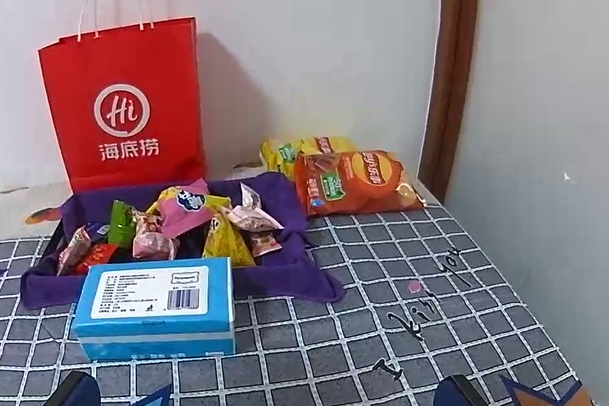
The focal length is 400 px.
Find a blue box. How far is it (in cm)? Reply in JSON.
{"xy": [158, 308], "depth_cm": 35.6}
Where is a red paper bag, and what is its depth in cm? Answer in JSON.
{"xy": [122, 90], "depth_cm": 49.7}
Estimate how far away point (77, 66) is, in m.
0.459
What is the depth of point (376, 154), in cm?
58.6
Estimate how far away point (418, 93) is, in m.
0.699
